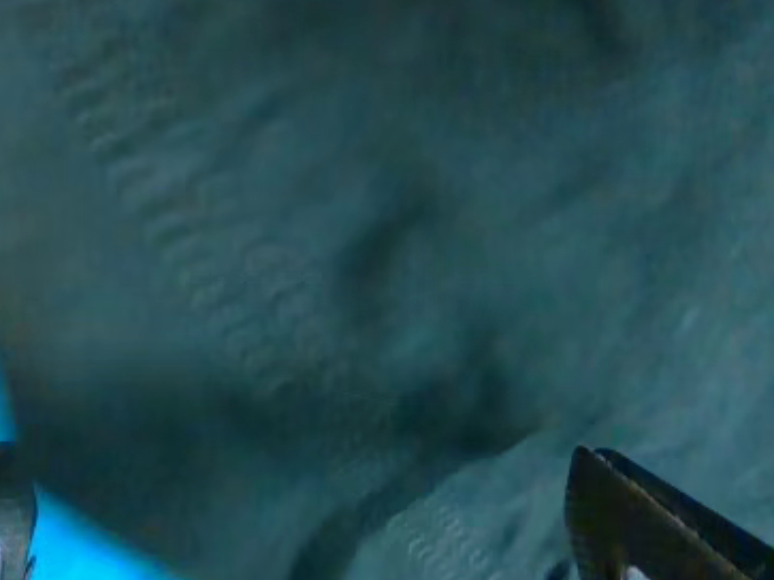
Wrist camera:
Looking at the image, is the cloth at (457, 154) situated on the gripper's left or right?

right

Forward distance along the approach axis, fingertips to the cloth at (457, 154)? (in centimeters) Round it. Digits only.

7

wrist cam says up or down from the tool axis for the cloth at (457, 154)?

up

